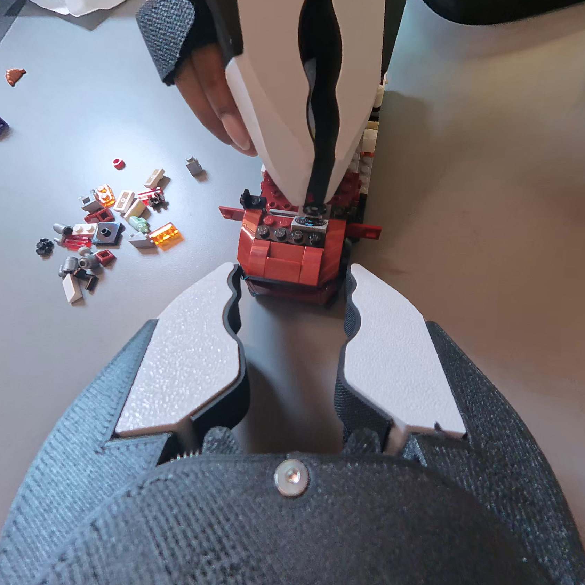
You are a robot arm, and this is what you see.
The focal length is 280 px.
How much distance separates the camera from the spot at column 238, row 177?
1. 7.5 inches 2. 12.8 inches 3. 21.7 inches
1. 7.5 inches
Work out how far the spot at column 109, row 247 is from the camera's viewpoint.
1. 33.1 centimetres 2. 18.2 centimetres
2. 18.2 centimetres
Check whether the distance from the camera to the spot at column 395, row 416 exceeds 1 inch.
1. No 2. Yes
2. Yes
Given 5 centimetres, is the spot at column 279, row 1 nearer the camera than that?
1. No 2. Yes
1. No
